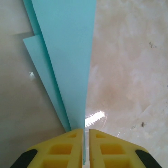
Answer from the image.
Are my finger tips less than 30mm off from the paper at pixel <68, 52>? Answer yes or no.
No.
